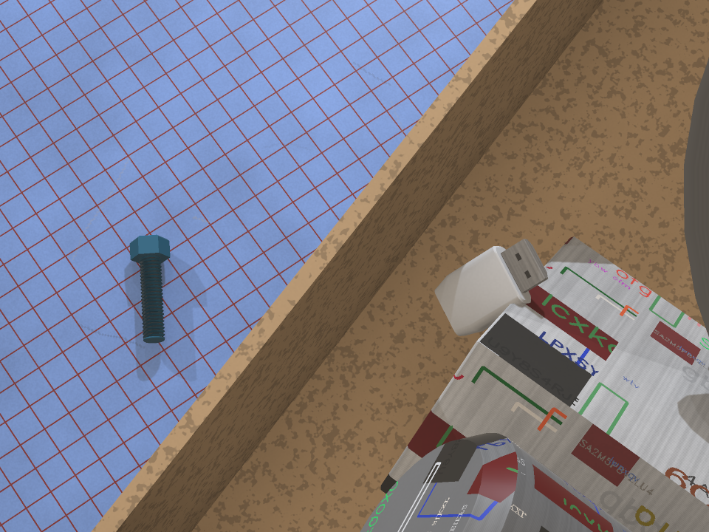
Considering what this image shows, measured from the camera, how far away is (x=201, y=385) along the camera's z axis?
556mm

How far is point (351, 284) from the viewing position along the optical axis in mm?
506

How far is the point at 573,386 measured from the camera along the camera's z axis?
17.68 inches

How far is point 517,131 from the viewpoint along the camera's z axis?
0.586 meters

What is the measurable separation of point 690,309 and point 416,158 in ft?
0.506

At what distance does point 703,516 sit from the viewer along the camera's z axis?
0.434 meters

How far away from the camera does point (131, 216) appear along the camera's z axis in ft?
1.884

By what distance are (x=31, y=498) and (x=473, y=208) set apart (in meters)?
0.190

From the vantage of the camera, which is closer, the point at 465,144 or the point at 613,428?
the point at 613,428

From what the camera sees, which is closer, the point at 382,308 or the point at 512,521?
the point at 512,521

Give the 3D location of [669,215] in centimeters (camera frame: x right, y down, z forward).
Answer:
(11.7, -1.9, 57.8)

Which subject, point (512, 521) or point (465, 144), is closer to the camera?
point (512, 521)

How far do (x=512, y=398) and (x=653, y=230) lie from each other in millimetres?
154

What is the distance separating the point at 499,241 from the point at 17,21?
0.666 ft

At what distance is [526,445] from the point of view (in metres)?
0.449

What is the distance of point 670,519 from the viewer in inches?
17.26

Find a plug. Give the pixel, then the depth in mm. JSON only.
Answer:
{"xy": [490, 286], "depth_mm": 475}

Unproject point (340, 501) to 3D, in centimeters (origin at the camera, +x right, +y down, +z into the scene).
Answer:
(-0.5, 8.2, 54.2)
